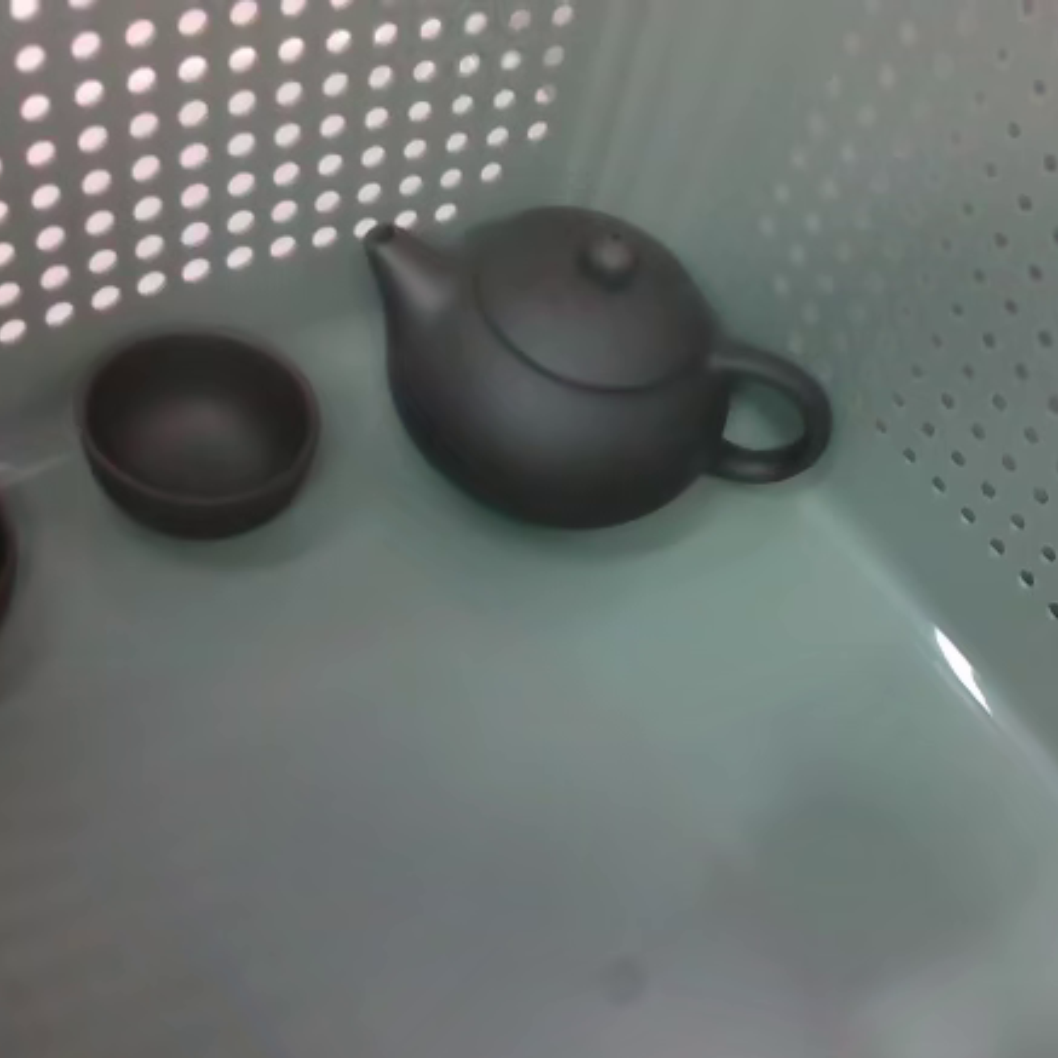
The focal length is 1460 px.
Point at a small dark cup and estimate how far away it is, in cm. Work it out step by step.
Position in the image: (202, 424)
Edge pixels: (198, 332), (198, 538)
Apparent size = 538 - 332 = 206 px
Actual size ≈ 4.5 cm
Distance = focal length × actual size / apparent size = 1460 × 4.5 / 206 = 31.9 cm
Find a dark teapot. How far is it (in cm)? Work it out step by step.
Position in the image: (562, 364)
Edge pixels: (391, 387), (749, 348)
Apparent size = √((749 - 391)² + (387 - 348)²) = 360 px
Actual size ≈ 8.5 cm
Distance = focal length × actual size / apparent size = 1460 × 8.5 / 360 = 34.5 cm
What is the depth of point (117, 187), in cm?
28.4
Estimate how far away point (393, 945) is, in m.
0.287
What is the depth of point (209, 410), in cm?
31.7
